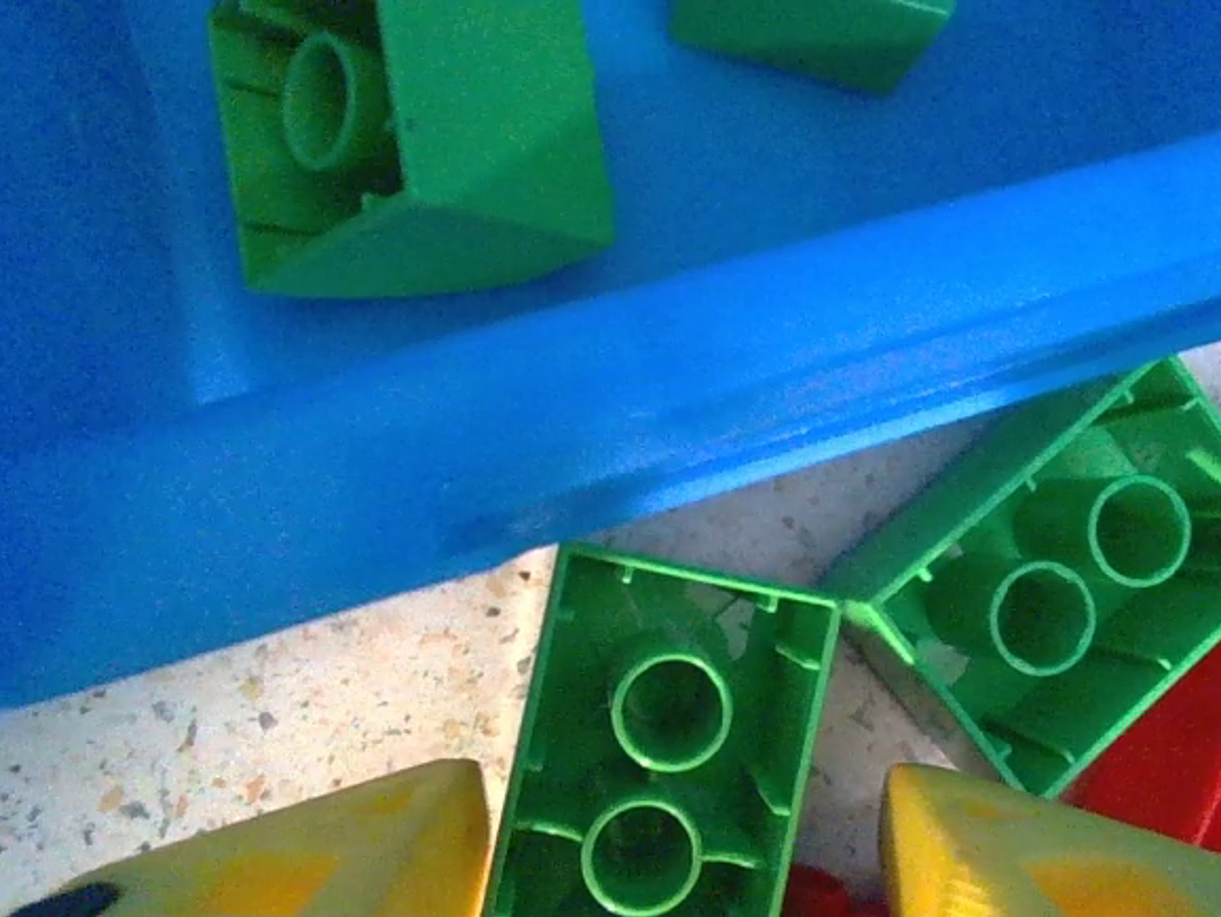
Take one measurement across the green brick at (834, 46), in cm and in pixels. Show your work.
Physical size ≈ 2.8 cm
Endpoints: (700, 46), (926, 46)
Size in pixels = 926 − 700 = 226 px
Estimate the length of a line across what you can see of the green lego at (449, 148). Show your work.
Physical size ≈ 4.1 cm
Endpoints: (227, 148), (600, 148)
Size in pixels = 600 − 227 = 373 px
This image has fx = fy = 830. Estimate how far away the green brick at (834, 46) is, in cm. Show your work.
Depth = focal length × physical size ÷ size in pixels = 830 × 2.8 ÷ 226 = 10.3 cm
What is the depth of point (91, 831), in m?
0.10
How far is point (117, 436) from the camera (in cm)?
5.0
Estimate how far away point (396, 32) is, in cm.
7.4
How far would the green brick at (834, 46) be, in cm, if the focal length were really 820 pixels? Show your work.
Depth = focal length × physical size ÷ size in pixels = 820 × 2.8 ÷ 226 = 10.2 cm
